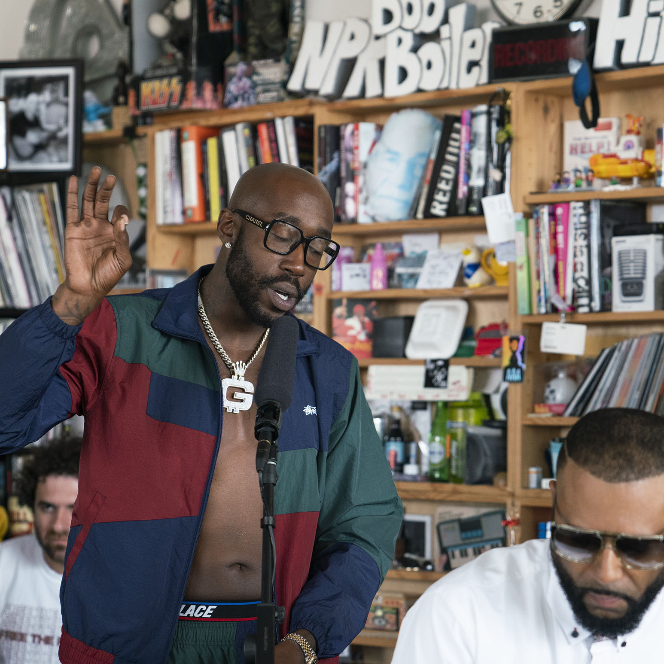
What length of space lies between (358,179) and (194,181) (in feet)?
2.21

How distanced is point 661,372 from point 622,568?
6.30 ft

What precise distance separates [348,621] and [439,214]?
2.16 metres

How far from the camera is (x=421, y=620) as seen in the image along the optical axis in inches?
66.7

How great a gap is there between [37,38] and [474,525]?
2.75 m

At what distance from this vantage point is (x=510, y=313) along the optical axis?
367cm

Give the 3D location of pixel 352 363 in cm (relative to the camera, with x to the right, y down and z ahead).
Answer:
(4, 6, 211)

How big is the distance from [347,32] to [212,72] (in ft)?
1.87

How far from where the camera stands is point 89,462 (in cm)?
189

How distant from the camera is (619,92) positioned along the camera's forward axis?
3690 mm

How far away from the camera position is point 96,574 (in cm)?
183

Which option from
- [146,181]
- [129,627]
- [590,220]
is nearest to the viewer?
[129,627]

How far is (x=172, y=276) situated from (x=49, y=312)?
271 cm

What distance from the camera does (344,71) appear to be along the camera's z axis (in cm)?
400

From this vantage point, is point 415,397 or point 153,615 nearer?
point 153,615

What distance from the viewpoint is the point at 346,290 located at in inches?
161

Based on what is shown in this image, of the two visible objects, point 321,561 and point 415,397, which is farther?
point 415,397

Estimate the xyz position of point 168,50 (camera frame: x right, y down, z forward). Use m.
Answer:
(-0.63, -1.09, 4.47)

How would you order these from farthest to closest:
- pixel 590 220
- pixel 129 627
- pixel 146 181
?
1. pixel 146 181
2. pixel 590 220
3. pixel 129 627

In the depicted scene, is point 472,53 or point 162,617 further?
point 472,53

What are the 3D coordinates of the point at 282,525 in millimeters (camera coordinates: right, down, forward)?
(-82, 323, 1927)

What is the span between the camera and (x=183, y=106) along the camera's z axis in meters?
4.26

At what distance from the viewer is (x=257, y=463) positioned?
4.69ft
